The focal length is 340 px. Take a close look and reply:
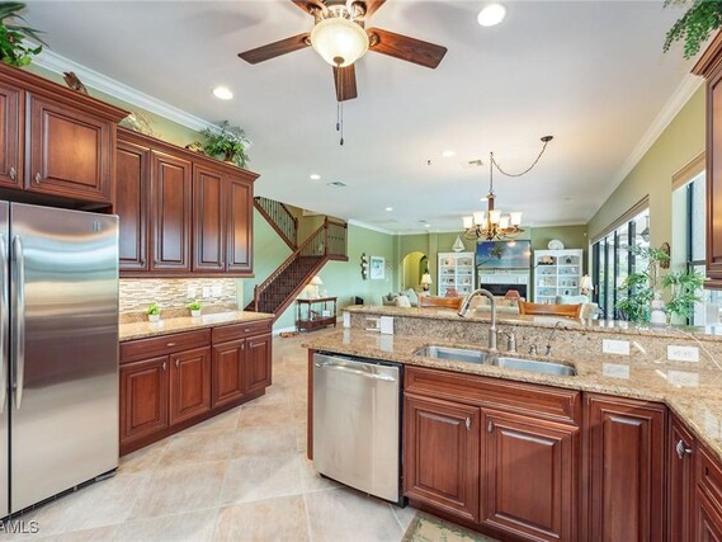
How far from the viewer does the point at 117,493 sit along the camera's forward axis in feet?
7.29

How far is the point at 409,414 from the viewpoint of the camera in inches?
79.8

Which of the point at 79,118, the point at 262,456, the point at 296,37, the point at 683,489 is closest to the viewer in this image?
the point at 683,489

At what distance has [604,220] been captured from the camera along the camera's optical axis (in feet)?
22.9

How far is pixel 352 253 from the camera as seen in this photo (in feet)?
34.1

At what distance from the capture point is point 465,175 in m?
5.32

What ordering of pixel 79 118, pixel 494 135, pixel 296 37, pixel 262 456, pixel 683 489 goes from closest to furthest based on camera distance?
pixel 683 489 < pixel 296 37 < pixel 79 118 < pixel 262 456 < pixel 494 135

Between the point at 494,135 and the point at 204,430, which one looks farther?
the point at 494,135

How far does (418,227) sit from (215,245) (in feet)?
29.0

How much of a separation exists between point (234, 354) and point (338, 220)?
703 centimetres

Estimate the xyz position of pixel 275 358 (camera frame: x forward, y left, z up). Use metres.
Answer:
(5.70, 1.44, -1.47)

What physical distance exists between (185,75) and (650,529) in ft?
12.9

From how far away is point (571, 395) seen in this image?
1630mm

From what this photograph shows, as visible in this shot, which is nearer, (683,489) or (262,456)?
(683,489)

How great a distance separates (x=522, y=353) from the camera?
2214mm

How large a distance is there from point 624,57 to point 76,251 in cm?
390

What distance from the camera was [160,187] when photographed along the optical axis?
298 cm

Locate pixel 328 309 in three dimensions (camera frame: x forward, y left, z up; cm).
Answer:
(916, 90, -103)

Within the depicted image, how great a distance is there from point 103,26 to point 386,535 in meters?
3.51

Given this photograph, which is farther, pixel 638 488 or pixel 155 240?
pixel 155 240

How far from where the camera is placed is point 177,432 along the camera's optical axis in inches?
120

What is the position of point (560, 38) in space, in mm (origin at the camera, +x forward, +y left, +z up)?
(2209, -1284, 1499)

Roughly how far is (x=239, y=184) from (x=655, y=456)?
12.7ft
